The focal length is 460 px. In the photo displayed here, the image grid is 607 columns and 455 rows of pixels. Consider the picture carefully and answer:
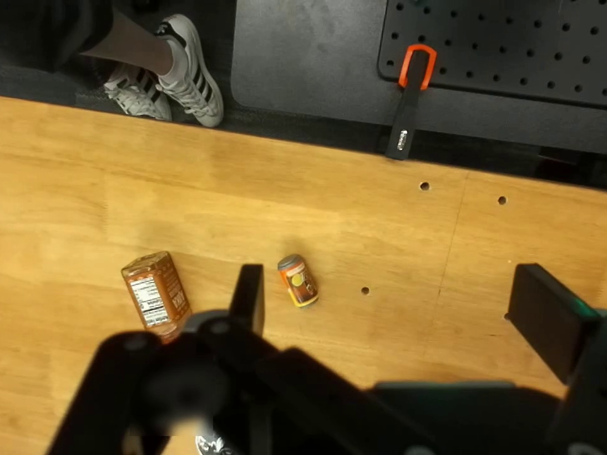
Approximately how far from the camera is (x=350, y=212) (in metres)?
0.499

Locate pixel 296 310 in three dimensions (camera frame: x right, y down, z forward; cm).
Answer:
(-0.8, 9.6, 53.6)

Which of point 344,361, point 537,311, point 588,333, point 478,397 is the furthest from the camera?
point 344,361

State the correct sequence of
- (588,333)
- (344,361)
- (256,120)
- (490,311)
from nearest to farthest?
1. (588,333)
2. (490,311)
3. (344,361)
4. (256,120)

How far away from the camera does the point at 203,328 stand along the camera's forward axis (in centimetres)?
11.3

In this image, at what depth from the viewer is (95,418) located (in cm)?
8.3

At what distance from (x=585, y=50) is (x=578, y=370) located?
44.6 cm

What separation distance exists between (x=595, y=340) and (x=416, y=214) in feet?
1.284

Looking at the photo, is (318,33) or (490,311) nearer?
(318,33)

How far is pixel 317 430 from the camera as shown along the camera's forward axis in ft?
0.256

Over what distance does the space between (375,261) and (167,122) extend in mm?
270

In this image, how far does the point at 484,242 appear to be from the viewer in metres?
0.492

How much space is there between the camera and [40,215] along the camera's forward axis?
0.542 m

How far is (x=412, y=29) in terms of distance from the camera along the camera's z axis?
44.5 cm

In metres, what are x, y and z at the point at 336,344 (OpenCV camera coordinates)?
(0.039, 0.137, 0.542)

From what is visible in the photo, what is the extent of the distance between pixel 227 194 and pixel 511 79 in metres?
0.309

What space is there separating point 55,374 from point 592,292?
0.646 meters

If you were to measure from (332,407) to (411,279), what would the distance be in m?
0.447

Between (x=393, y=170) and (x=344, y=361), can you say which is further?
(x=344, y=361)

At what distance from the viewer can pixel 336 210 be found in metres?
0.500

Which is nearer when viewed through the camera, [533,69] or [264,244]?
[533,69]

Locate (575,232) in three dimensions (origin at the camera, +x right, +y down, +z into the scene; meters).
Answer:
(0.281, 0.005, 0.478)

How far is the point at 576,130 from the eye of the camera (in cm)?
46.0
